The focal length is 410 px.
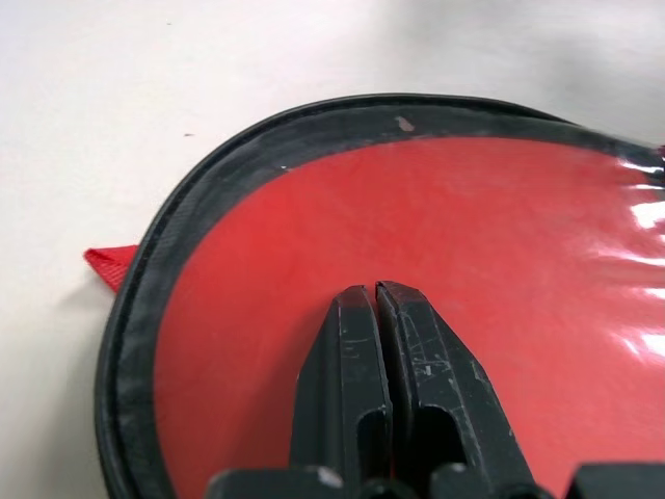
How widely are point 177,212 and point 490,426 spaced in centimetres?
9.5

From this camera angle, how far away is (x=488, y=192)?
0.432 feet

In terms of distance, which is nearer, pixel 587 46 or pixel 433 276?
pixel 433 276

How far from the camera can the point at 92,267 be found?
122 mm

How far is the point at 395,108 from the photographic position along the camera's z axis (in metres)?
0.148

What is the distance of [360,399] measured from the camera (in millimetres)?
60

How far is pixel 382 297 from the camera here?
0.299 ft

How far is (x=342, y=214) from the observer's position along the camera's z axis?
0.122m

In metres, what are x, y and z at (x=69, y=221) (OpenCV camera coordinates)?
(-0.090, -0.010, 0.138)

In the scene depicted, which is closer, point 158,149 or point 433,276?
point 433,276

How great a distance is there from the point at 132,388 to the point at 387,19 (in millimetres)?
222

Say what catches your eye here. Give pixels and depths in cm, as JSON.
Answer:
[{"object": "case", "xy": [312, 228], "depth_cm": 11.8}]

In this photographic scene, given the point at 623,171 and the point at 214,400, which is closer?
the point at 214,400

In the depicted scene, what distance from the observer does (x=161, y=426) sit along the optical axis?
85 millimetres

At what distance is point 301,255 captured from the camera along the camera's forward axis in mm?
112

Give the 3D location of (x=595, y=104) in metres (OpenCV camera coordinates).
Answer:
(0.114, -0.064, 0.175)

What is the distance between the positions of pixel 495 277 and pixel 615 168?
7.0 cm

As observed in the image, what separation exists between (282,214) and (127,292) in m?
0.046
